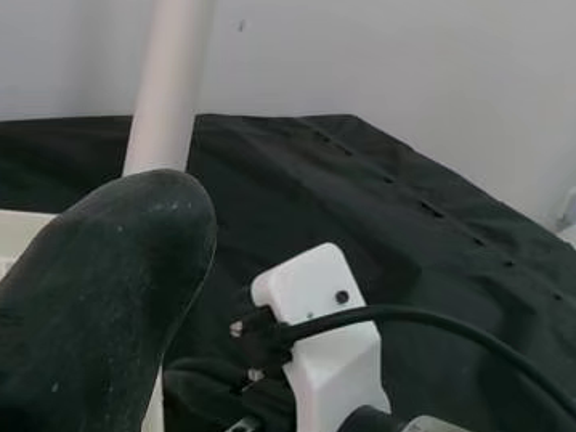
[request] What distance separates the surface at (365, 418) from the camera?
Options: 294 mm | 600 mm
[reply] 294 mm
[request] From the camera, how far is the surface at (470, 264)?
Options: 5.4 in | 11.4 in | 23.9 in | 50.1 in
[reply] 23.9 in
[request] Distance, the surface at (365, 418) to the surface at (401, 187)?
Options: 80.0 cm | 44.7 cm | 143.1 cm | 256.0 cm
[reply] 44.7 cm
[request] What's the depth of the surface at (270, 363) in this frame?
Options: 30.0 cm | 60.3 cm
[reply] 30.0 cm
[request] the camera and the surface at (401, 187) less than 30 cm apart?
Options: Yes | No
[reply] No
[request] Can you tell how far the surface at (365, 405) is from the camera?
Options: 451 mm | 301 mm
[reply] 301 mm
